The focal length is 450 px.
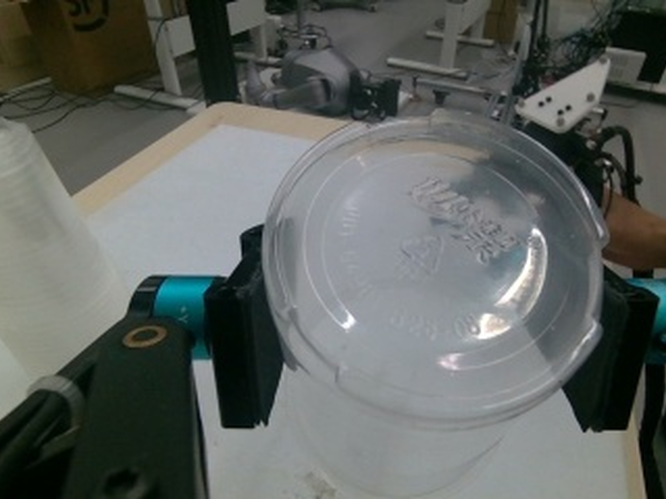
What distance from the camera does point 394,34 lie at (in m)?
3.239

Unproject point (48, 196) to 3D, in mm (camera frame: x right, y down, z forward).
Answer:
(-143, -27, 239)

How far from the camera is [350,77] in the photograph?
6.559 ft

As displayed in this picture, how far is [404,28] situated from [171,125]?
2.138m

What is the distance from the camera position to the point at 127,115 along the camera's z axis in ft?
7.125

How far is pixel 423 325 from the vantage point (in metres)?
0.080

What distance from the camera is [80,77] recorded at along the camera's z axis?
88.33 inches

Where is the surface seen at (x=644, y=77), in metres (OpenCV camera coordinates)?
(1.777, -0.983, 2.429)

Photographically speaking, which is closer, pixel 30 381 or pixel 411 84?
pixel 30 381

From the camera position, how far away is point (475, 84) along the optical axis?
2.483 meters

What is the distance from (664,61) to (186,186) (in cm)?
287.5

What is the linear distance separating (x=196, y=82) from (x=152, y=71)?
1.281 feet

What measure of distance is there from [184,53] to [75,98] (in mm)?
644

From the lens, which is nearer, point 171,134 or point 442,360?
point 442,360

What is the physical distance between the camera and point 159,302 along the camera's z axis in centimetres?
8.6

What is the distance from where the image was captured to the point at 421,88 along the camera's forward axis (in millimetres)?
2481

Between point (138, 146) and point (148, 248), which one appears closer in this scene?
point (148, 248)
